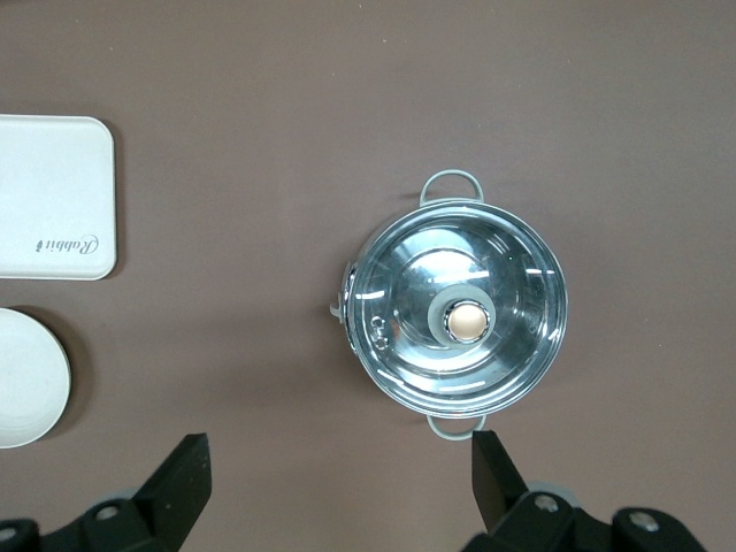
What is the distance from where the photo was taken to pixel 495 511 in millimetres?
122

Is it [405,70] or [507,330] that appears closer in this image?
[507,330]

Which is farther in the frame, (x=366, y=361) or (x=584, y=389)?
(x=584, y=389)

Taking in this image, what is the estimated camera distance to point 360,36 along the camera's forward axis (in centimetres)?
59.3

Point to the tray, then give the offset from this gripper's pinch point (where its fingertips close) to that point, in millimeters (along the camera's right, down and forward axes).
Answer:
(53, 196), offset (-427, -173, 444)

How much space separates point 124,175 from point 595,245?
659 mm

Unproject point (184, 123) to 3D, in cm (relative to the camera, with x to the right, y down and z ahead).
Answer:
(-25.4, -21.1, 60.4)

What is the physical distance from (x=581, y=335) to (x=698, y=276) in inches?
7.20

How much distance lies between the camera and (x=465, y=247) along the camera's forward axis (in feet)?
1.90

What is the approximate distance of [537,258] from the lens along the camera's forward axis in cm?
50.1

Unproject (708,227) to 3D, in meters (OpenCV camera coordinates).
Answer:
(0.471, -0.071, 0.613)

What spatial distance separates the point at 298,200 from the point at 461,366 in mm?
311

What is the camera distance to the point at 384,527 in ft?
2.15

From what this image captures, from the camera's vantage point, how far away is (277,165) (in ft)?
2.00

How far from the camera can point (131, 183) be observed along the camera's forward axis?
0.61m

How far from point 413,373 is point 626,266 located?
1.123 feet

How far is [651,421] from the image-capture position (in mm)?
638

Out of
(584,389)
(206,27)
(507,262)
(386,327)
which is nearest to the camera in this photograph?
(386,327)
